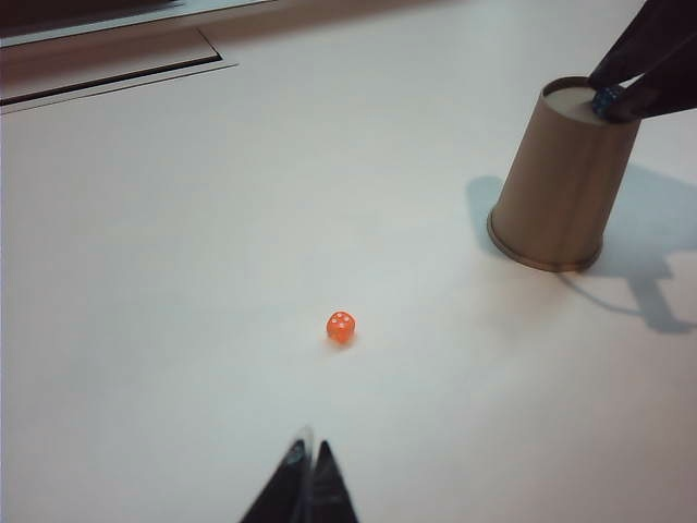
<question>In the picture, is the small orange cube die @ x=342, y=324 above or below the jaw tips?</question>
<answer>Above.</answer>
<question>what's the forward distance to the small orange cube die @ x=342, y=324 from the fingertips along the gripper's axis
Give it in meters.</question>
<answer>About 0.145 m.</answer>
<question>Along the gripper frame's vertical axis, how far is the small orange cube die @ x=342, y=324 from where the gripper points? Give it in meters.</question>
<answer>Down 0.073 m.</answer>
